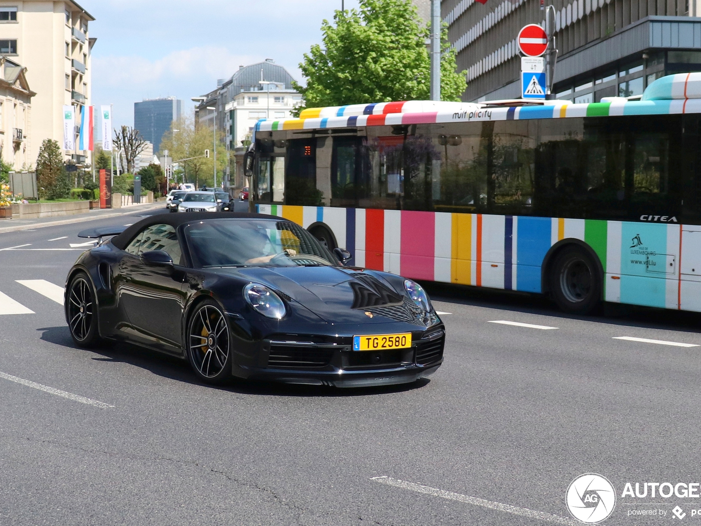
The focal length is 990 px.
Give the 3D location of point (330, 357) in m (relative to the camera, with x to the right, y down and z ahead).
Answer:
(-0.14, 0.66, 6.84)

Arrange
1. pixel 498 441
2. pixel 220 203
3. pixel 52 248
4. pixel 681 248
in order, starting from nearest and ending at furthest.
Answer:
pixel 498 441 → pixel 681 248 → pixel 52 248 → pixel 220 203

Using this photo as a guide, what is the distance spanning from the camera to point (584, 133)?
12.7 meters

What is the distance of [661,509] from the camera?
4.40 metres

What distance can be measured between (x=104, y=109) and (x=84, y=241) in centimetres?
5032

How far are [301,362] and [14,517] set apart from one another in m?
2.86

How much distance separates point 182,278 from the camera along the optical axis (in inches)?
304

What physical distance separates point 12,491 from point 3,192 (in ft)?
144

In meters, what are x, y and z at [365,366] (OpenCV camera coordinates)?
(0.10, 0.73, 6.92)

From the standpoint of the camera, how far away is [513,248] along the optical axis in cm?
1359

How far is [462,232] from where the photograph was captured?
563 inches

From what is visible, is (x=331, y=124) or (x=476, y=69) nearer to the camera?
(x=331, y=124)

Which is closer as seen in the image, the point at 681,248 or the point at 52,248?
the point at 681,248

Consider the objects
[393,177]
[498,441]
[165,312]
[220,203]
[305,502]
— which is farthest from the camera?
[220,203]

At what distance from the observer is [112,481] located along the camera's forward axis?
480cm

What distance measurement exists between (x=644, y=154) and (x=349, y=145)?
5373 mm

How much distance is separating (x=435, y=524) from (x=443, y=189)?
10.7m

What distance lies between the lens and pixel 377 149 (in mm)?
15489

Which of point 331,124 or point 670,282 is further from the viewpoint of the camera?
point 331,124

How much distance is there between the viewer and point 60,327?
10719mm

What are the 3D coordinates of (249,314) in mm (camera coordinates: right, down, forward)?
(-709, 365, 6955)

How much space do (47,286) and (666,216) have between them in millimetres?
9415

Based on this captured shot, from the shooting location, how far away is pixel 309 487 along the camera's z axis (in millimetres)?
4685
